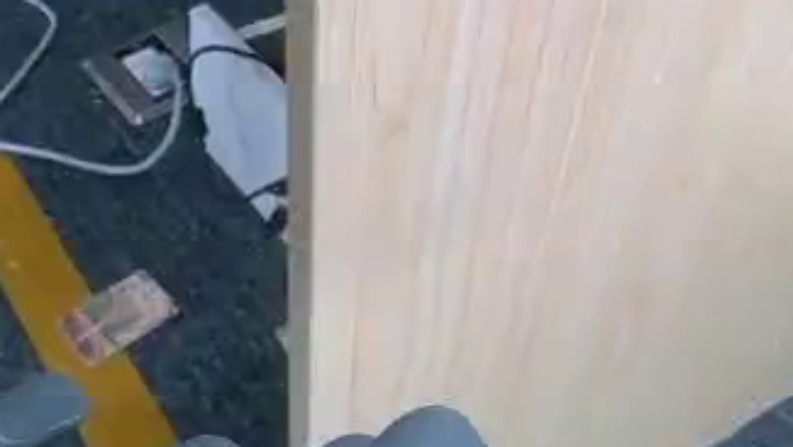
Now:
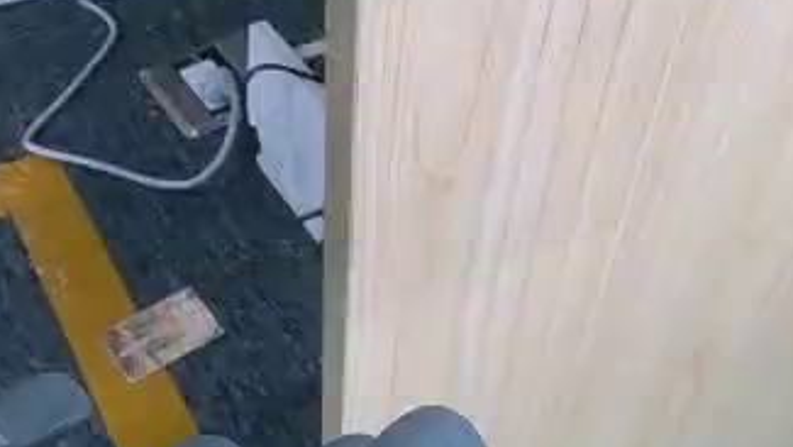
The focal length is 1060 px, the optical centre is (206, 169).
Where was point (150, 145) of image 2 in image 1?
[95, 133]
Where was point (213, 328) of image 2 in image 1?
[168, 308]
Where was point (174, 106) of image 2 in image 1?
[118, 93]
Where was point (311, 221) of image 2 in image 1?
[258, 198]
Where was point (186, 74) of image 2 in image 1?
[128, 62]
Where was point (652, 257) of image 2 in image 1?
[593, 197]
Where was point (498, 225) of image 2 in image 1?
[451, 166]
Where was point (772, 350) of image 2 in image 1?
[706, 289]
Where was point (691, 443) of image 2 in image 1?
[635, 384]
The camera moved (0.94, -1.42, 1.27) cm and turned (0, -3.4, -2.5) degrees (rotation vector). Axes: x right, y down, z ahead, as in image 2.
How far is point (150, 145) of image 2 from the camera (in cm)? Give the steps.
In image 1: (95, 133)
Lens distortion: small
Without the rotation = (95, 133) rotated by (0, 3.4, 2.5) degrees = (160, 130)
Disparity in y = 130 − 145 = -15 px
Pixels from centre = 130 − 169 = -39 px
Depth = (focal length × move down − pixels from centre × move ahead) ÷ disparity = (1060 × (-1.42) − (-39) × 1.27) ÷ (-15) = (-1505.2 − (-49.53)) ÷ (-15) = -1455.67 ÷ (-15) = 97.0 cm
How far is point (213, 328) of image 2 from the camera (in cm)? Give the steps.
In image 1: (168, 308)
Lens distortion: small
Without the rotation = (168, 308) rotated by (0, 3.4, 2.5) degrees = (225, 308)
Disparity in y = 308 − 328 = -20 px
Pixels from centre = 308 − 169 = 139 px
Depth = (focal length × move down − pixels from centre × move ahead) ÷ disparity = (1060 × (-1.42) − 139 × 1.27) ÷ (-20) = (-1505.2 − 176.53) ÷ (-20) = -1681.73 ÷ (-20) = 84.1 cm
